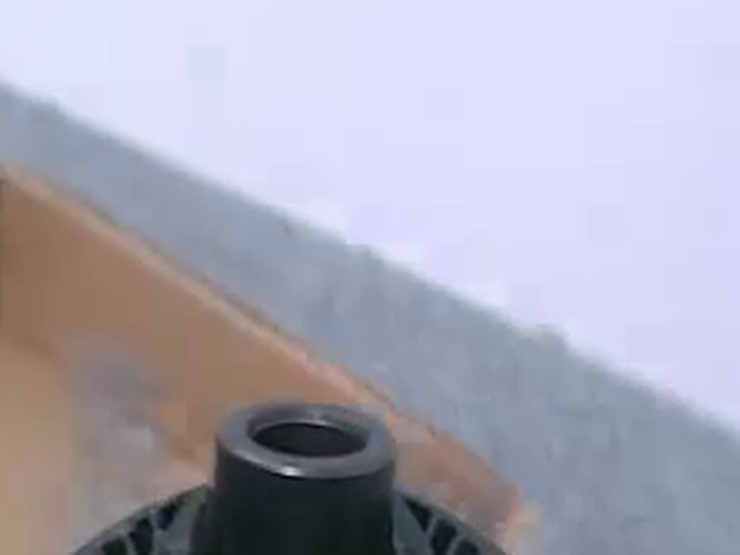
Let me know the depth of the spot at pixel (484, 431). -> Maybe 37.7 cm.
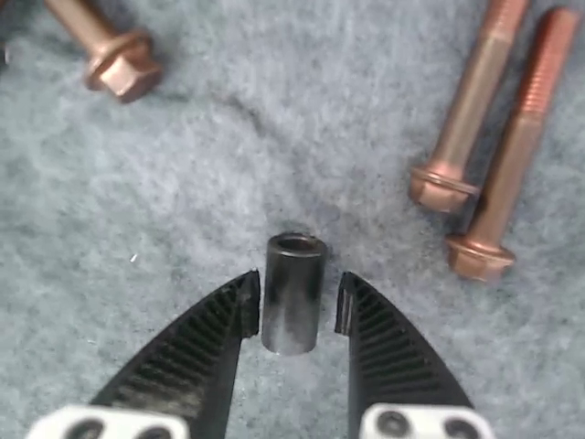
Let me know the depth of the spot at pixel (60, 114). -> Maybe 12.7 cm.
